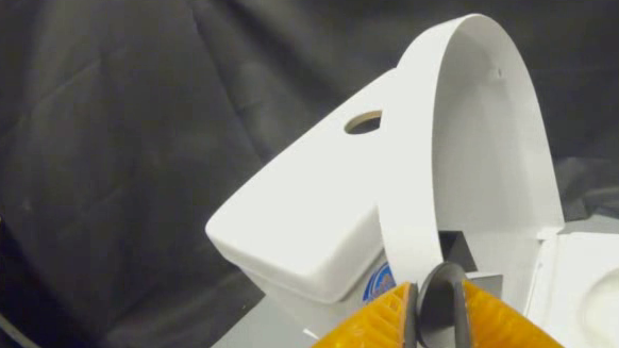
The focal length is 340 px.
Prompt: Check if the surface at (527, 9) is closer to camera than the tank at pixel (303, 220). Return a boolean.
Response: false

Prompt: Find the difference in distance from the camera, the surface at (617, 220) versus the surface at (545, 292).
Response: The gap is 46.4 centimeters.

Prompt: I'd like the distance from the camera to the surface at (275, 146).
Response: About 129.5 centimeters from the camera.

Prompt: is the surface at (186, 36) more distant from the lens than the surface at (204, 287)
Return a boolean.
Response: false

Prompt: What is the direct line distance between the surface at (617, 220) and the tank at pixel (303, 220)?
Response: Straight line: 121.2 centimeters.

